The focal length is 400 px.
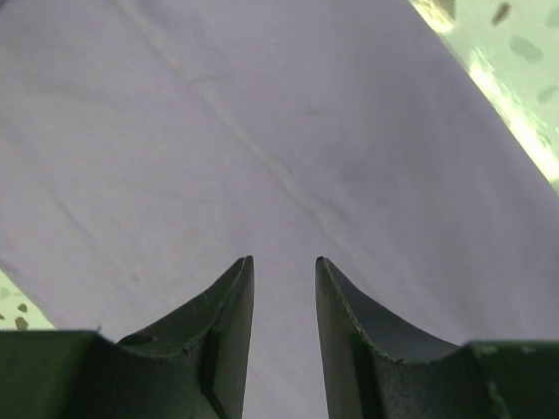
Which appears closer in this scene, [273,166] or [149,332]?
[149,332]

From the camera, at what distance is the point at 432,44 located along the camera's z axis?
0.581ft

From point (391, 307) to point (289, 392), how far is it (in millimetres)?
105

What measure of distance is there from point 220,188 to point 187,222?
0.115ft

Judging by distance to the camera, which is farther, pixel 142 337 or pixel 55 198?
pixel 55 198

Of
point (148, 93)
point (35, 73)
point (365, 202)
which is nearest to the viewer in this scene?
point (365, 202)

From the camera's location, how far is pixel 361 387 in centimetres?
5.9

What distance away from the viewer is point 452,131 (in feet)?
0.610

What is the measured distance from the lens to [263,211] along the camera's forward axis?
0.768 ft

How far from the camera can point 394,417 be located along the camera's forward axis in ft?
0.174

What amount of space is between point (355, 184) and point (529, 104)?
0.283ft

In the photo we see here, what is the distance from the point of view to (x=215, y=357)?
2.86 inches

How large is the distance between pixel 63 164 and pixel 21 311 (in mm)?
162

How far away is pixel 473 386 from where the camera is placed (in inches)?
1.25

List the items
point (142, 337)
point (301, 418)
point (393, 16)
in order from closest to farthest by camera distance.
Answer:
point (142, 337) < point (393, 16) < point (301, 418)

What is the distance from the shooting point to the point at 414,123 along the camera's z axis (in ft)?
0.625

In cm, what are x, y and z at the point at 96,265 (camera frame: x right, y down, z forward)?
(-13.7, 4.2, 29.7)

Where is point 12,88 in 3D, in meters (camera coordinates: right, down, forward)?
(-0.179, -0.081, 0.267)

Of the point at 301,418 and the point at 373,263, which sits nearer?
the point at 373,263

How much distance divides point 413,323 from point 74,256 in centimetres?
24.8

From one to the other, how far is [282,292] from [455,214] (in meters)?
0.113

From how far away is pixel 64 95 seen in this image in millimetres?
254

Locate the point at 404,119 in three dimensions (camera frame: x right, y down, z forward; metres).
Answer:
(0.061, -0.044, 0.191)
